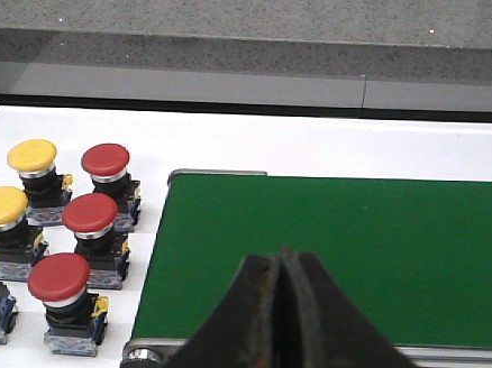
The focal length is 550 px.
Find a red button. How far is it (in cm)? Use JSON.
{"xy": [58, 275], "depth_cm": 35.6}
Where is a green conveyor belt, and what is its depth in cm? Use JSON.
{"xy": [463, 264], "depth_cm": 37.5}
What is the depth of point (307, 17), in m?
0.601
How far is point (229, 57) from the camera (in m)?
0.580
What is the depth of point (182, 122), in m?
0.613
